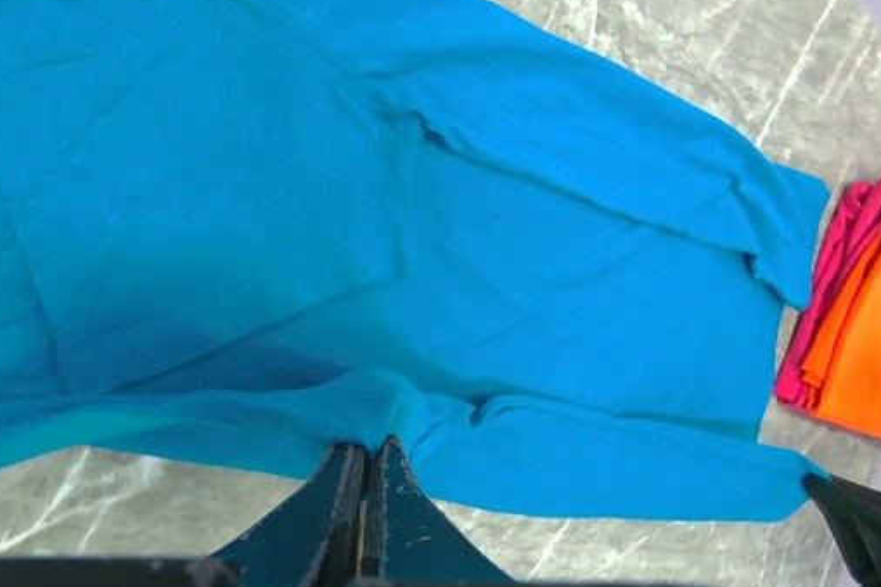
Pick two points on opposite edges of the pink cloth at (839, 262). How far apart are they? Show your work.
True size ≈ 19.1 cm
Edge pixels: (780, 401), (875, 182)
Size in pixels = sqrt((875 - 780)^2 + (401 - 182)^2) = 239 px
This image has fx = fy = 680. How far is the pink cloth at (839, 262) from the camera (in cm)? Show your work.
Distance from the camera = focal length * true size / size in pixels = 680 * 19.1 / 239 = 54.3 cm
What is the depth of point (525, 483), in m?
0.42
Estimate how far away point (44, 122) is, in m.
0.25
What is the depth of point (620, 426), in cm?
44.6
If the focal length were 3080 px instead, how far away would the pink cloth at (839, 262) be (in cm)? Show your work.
Distance from the camera = focal length * true size / size in pixels = 3080 * 19.1 / 239 = 246.1 cm
